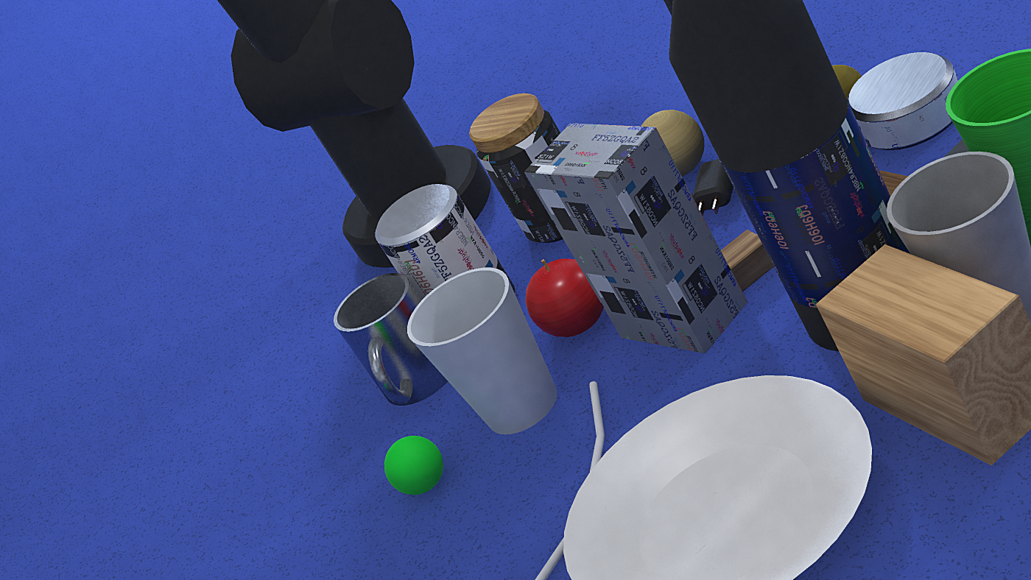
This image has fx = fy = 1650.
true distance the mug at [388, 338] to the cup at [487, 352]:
0.14m.
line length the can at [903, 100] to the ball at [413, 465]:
0.46m.
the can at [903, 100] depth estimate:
1.24m.
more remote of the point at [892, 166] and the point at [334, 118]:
The point at [334, 118].
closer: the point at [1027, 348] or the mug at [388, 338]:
The point at [1027, 348].
